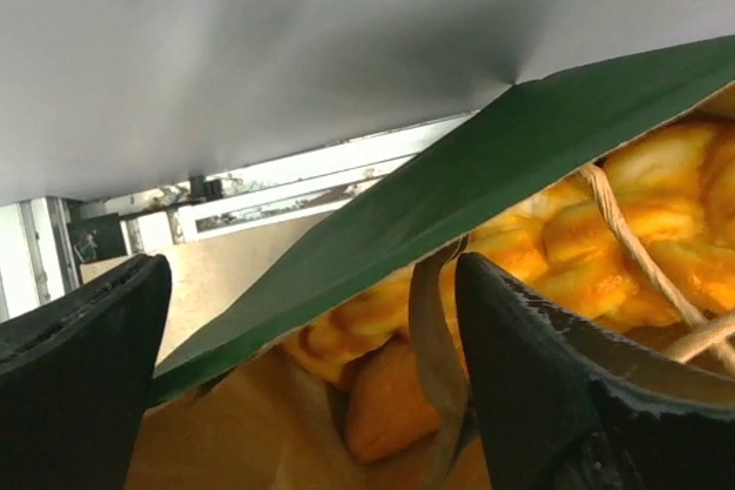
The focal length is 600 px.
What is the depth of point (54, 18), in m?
0.130
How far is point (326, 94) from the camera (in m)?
0.264
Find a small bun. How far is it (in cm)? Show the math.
Position in the image: (388, 402)
Edges: (366, 361), (401, 452)
Apparent span = sqrt((401 - 366)**2 + (452 - 361)**2) = 97 px
Actual span ~ 4.7 cm
Distance from the camera = focal length * actual span / apparent span = 600 * 4.7 / 97 = 29.1 cm
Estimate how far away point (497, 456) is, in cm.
10.8
